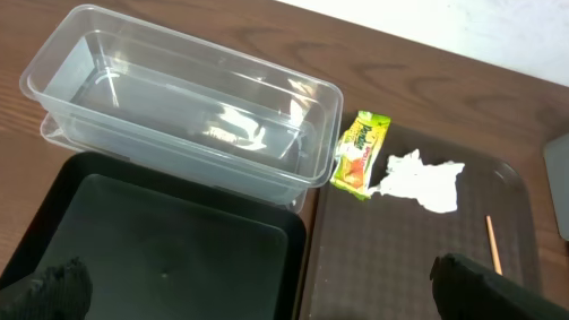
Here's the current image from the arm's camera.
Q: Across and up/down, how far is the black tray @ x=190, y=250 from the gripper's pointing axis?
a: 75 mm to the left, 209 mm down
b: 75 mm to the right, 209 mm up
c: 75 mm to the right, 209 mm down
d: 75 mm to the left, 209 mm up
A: a: 75 mm to the left, 209 mm down
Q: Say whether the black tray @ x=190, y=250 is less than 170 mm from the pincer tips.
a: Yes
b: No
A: b: No
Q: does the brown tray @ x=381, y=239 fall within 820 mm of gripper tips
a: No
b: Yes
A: b: Yes
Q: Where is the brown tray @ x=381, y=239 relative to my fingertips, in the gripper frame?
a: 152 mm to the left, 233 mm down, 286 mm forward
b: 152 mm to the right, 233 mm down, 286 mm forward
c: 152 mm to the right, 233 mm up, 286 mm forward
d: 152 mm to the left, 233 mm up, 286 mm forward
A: b: 152 mm to the right, 233 mm down, 286 mm forward
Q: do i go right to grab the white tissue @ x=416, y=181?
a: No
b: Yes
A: b: Yes
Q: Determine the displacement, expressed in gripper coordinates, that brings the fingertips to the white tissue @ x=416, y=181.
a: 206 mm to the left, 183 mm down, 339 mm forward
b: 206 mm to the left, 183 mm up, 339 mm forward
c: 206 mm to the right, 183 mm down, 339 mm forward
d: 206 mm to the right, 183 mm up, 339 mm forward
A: c: 206 mm to the right, 183 mm down, 339 mm forward
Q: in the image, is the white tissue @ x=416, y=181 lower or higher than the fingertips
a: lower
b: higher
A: b: higher
